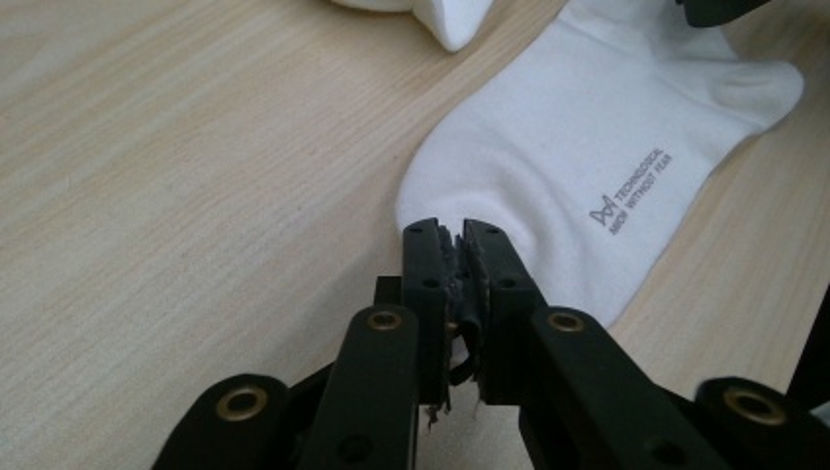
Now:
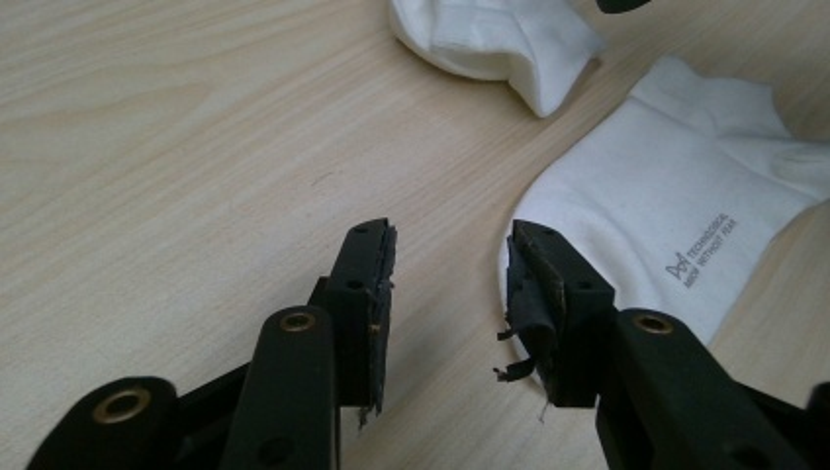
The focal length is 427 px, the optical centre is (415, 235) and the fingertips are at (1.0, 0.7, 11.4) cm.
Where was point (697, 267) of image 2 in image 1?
[626, 210]
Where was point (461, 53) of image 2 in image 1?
out of view
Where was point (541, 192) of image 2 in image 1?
[445, 133]
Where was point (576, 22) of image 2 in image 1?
out of view
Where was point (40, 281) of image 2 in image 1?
out of view
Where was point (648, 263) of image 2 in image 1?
[569, 208]
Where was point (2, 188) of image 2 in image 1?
out of view
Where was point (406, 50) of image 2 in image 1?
out of view
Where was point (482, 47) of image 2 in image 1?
out of view
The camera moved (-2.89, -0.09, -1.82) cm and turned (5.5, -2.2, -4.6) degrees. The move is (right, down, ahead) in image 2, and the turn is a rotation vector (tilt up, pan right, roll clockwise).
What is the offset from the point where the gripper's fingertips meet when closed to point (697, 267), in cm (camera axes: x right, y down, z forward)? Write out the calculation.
Match in image 1: (626, 210)
Lens distortion: small
Without the rotation = (626, 210) rotated by (-5.5, 2.2, 4.6) degrees = (647, 269)
Disparity in x = 647 − 697 = -50 px
Pixels from centre = 647 − 415 = 232 px
Depth = (focal length × move right − pixels from centre × move ahead) / disparity = (427 × (-2.89) − 232 × (-1.82)) / (-50) = (-1234.03 − (-422.24)) / (-50) = -811.79 / (-50) = 16.2 cm
Right of the camera = (x − centre x) × depth / focal length = (697 − 415) × 16.2 / 427 = 10.7 cm
Down from the camera = (y − centre y) × depth / focal length = (267 − 235) × 16.2 / 427 = 1.2 cm
From the fingertips = (right, down, depth) − fingertips = (10.7, 1.2, 16.2) − (1.0, 0.7, 11.4) = (9.7, 0.5, 4.8) cm
Is that point where the fingertips would close? no
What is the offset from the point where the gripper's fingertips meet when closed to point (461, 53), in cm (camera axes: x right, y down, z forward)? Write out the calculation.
Match in image 1: out of view, so can't triangulate
Estimated depth ≈ 16.8 cm
Right of the camera = (x − centre x) × depth / focal length = (461 − 415) × 16.8 / 427 = 1.8 cm
Down from the camera = (y − centre y) × depth / focal length = (53 − 235) × 16.8 / 427 = -7.2 cm
From the fingertips = (right, down, depth) − fingertips = (1.8, -7.2, 16.8) − (1.0, 0.7, 11.4) = (0.8, -7.9, 5.4) cm
Is that point where the fingertips would close? no
